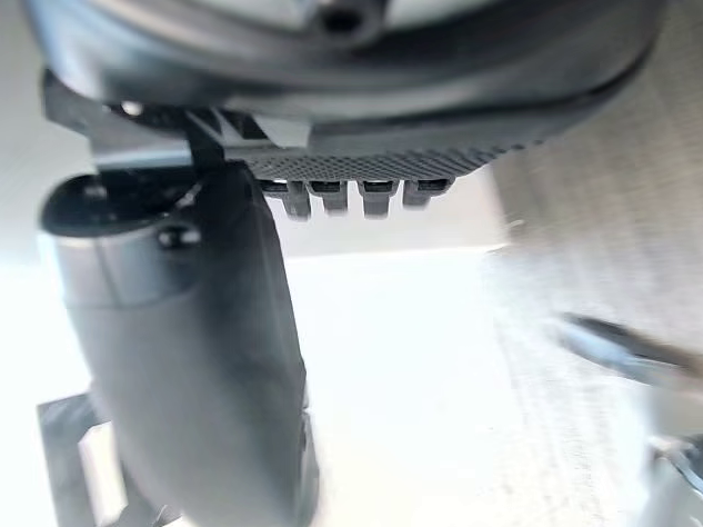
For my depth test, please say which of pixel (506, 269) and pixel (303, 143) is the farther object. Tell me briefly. Pixel (506, 269) is farther.
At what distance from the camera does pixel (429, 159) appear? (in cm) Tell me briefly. It's roughly 8.0cm from the lens.
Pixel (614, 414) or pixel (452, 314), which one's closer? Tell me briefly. Closer: pixel (614, 414)
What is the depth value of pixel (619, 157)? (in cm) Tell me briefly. The camera is 51.5cm from pixel (619, 157).
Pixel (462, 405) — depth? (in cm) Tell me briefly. Approximately 73.6cm.
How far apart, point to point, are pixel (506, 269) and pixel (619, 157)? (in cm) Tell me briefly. 24.8cm
